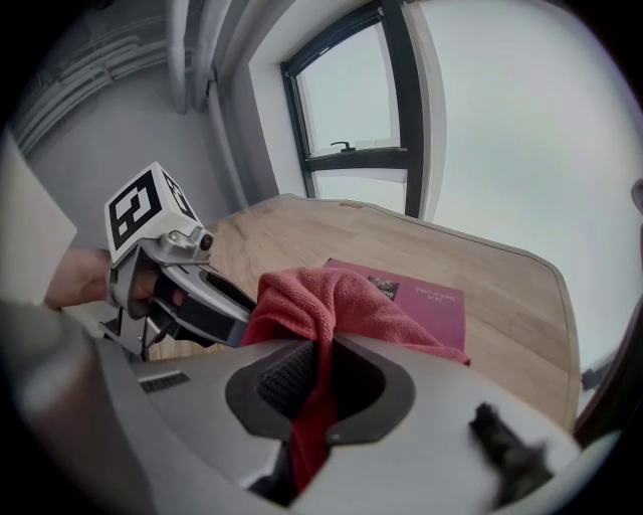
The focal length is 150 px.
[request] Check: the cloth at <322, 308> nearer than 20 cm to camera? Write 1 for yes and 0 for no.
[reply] 1
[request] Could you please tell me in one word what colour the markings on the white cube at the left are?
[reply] Black
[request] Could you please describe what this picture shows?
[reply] A wide-angle gripper camera view shows a red cloth held in the jaws above a wooden table, with a purple book, a hand holding another gripper device, and a window in the background.
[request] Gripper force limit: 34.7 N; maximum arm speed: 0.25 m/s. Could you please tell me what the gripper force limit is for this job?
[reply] The gripper force limit is 34.7 N.
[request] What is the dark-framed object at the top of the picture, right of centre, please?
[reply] A window
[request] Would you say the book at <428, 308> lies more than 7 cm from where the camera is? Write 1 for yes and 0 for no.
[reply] 1
